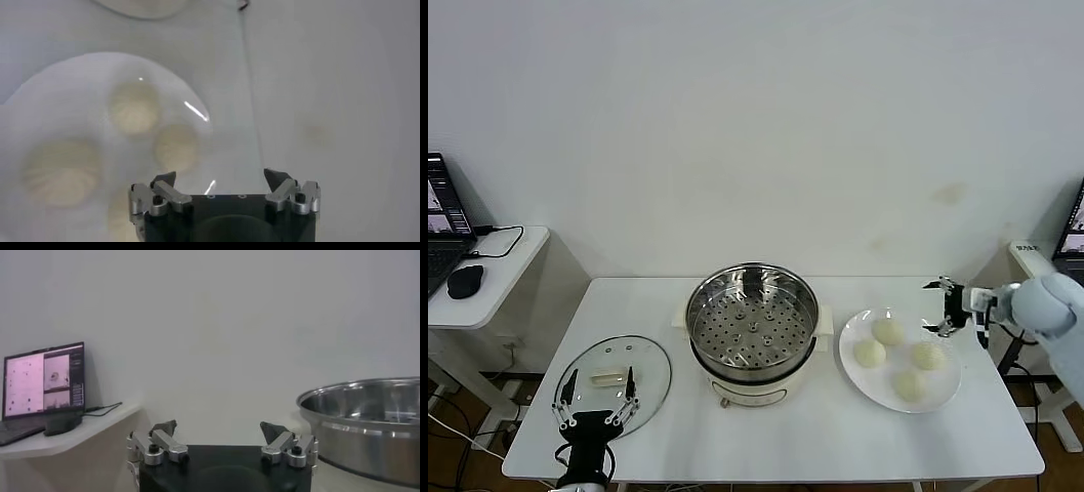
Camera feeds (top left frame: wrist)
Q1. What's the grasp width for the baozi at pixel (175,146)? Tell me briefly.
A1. Somewhere near 80 mm.

